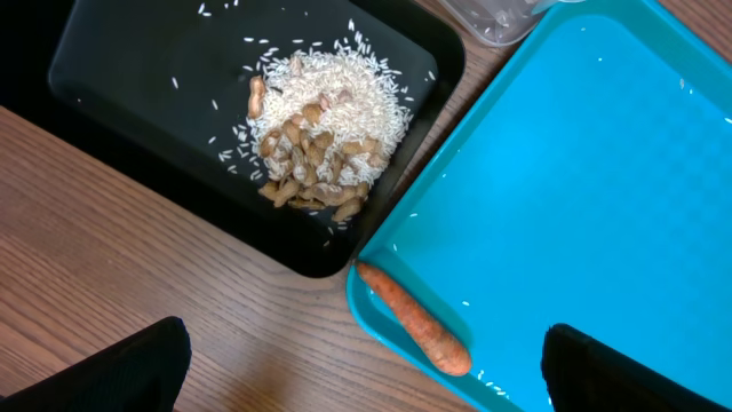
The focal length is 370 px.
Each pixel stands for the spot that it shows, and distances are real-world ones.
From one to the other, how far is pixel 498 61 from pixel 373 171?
0.387ft

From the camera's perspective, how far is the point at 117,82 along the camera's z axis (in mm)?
269

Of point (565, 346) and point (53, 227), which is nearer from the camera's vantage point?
point (565, 346)

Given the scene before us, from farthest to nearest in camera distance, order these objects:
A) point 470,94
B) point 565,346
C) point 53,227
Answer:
point 53,227 > point 470,94 > point 565,346

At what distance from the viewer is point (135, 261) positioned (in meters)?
0.301

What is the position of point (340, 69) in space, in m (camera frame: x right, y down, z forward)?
(-0.019, -0.095, 0.258)

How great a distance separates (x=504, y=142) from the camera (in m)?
0.271

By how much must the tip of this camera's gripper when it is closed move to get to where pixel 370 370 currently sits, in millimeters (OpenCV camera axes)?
(3, 106, 222)

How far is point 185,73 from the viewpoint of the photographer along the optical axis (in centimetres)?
26.7

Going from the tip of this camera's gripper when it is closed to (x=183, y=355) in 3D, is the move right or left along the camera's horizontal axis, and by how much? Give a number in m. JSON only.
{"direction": "left", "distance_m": 0.046}

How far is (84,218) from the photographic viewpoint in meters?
0.294

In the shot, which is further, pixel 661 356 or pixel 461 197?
pixel 661 356

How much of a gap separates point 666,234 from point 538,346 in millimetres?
131

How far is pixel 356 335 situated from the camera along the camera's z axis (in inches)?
12.23

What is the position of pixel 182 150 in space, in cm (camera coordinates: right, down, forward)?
(-13.9, -4.2, 27.8)

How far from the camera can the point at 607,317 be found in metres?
0.298

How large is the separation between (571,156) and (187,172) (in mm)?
288

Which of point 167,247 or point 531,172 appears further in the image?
point 167,247

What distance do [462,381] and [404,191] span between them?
0.165 meters

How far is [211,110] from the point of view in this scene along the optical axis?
27.1 centimetres

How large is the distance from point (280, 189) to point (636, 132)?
0.262 m

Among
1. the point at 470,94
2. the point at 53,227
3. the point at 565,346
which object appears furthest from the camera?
the point at 53,227

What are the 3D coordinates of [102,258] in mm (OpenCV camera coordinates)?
(-216, 42, 301)

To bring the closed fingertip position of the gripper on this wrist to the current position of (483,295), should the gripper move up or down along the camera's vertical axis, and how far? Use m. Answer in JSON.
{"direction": "down", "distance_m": 0.038}

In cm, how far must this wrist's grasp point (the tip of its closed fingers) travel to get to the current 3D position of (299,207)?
19.8

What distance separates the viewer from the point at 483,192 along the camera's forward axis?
28.0cm

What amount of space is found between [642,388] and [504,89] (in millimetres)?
235
